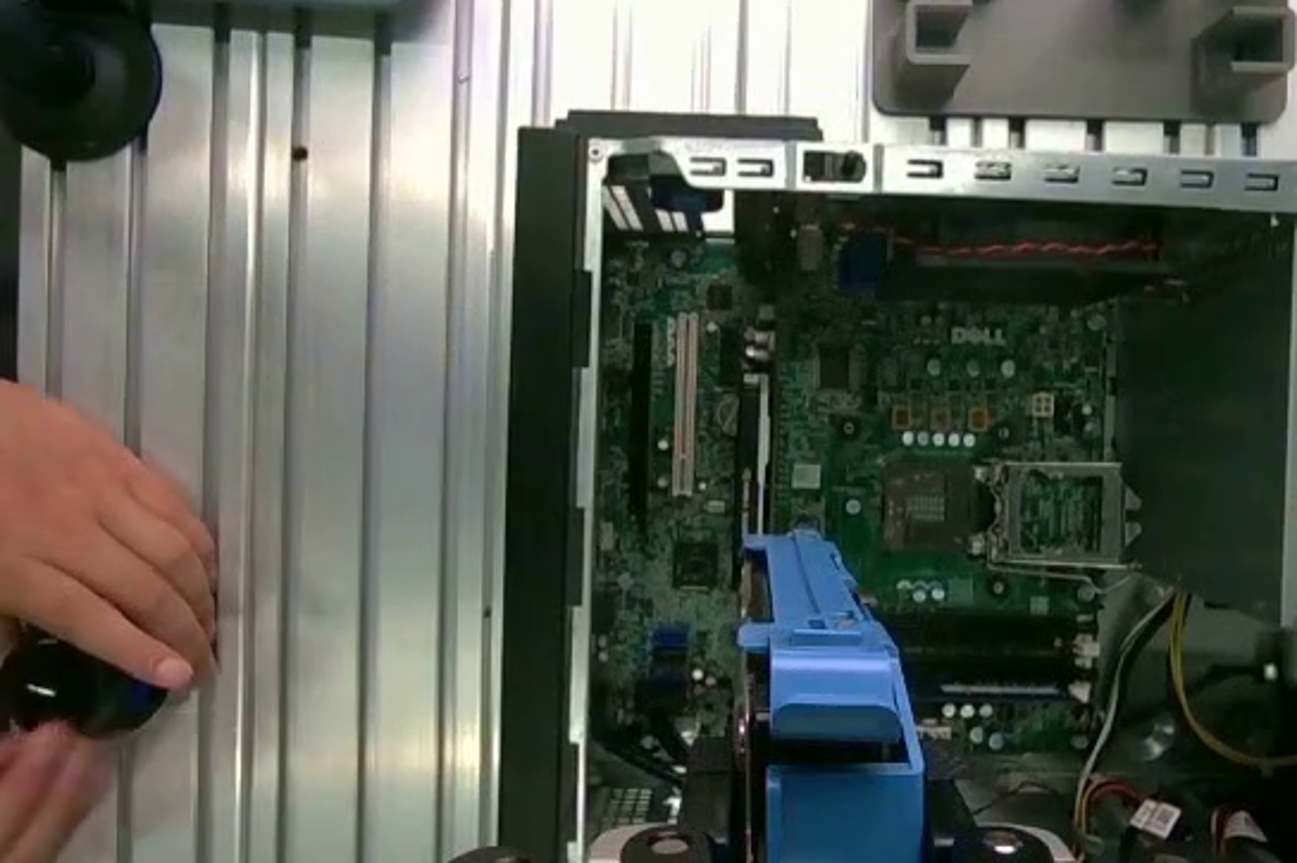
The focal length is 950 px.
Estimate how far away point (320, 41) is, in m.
0.471
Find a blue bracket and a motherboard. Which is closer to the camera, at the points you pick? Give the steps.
Blue bracket: at (845, 783), depth ≈ 12.5 cm
Motherboard: at (935, 432), depth ≈ 45.0 cm
Comparison: 12.5 < 45.0
Answer: blue bracket
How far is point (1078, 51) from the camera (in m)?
0.470
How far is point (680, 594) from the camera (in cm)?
45.4
